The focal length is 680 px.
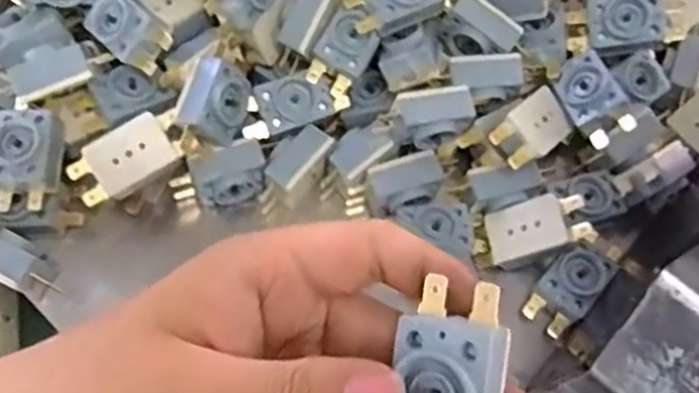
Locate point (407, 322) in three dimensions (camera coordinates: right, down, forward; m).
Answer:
(0.015, 0.033, 0.178)

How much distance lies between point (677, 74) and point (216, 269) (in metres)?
0.298

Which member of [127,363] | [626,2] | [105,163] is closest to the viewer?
[127,363]

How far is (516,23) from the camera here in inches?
13.72

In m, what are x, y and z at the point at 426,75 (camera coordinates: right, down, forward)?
(0.038, -0.060, 0.335)

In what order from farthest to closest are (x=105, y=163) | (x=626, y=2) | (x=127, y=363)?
(x=626, y=2) → (x=105, y=163) → (x=127, y=363)

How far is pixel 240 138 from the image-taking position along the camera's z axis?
1.131 feet

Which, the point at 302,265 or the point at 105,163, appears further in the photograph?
the point at 105,163

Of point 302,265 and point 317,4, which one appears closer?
point 302,265

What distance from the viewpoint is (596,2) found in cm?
35.7

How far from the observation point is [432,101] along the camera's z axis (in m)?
0.332

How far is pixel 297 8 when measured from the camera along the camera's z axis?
0.348m

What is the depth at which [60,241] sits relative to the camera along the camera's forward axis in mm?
344

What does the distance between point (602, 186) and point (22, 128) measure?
287 millimetres

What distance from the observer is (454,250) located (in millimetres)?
337

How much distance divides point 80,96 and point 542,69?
23.9 centimetres

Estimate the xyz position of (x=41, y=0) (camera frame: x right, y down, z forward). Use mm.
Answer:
(-154, -98, 338)

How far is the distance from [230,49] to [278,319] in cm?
19.8

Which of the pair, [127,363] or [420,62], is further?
[420,62]

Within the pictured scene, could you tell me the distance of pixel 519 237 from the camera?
0.335m

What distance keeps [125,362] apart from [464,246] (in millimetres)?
196

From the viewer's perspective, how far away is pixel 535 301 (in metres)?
0.336
